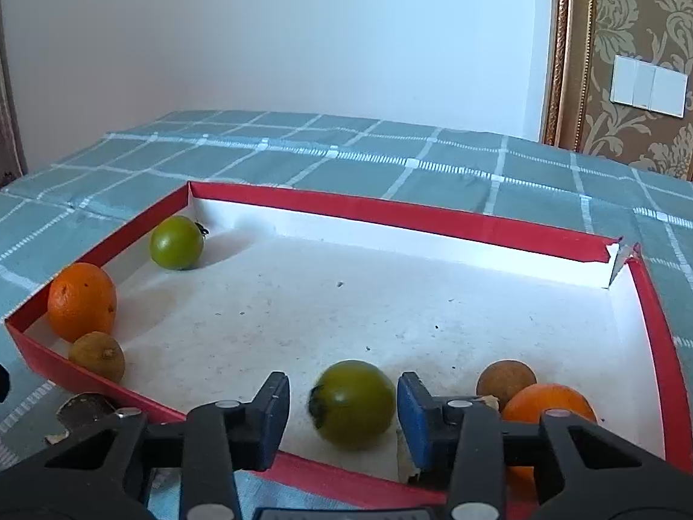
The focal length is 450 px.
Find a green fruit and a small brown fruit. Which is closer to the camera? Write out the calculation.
Green fruit: pixel (176, 243), depth ≈ 26.7 cm
Small brown fruit: pixel (98, 356), depth ≈ 18.1 cm
Comparison: 18.1 < 26.7
Closer to the camera: small brown fruit
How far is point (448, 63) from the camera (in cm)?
75.4
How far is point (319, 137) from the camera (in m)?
0.540
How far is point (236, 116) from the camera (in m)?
0.654
